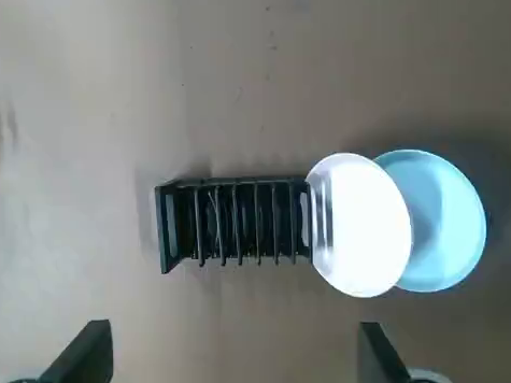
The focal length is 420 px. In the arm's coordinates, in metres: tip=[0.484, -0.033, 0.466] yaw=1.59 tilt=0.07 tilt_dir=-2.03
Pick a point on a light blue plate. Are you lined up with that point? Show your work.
Light blue plate: at (442, 199)
Where the gripper would land: (274, 193)
Error right in the image ≈ 0.215 m
Error up in the image ≈ -0.003 m
Image right, in the arm's axes = (cos(yaw), sin(yaw)) = (cos(1.59), sin(1.59)) = (-0.019, 1.000)
Image up, in the arm's axes = (-sin(yaw), cos(yaw)) = (-1.000, -0.019)
Move = error right × image right + error up × image up = 0.215 × (-0.019, 1.000) + (-0.003) × (-1.000, -0.019) = (-0.001, 0.215) m
Target = tip + move = (0.484, -0.033) + (-0.001, 0.215) = (0.483, 0.182) m
Distance to move = √((-0.001)² + 0.215²) = 0.215 m
Lined up (within 0.02 m)? 0.215 ≥ 0.02, so no
